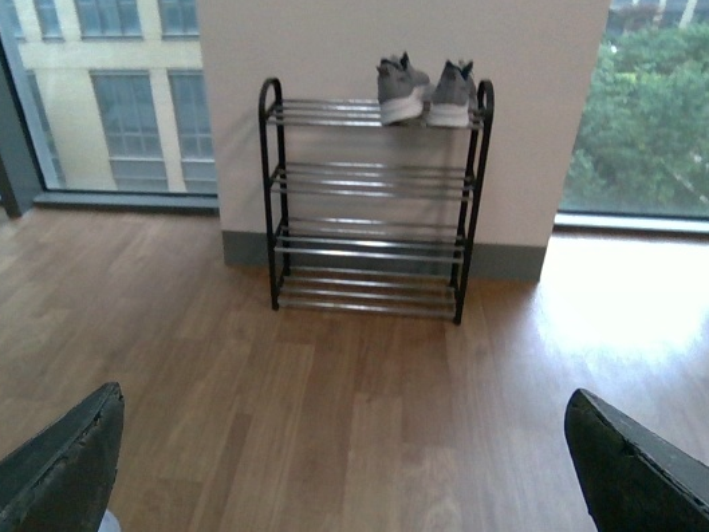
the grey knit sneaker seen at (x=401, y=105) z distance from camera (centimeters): 106
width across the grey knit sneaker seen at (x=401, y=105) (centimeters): 7
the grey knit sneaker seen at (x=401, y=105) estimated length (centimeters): 12
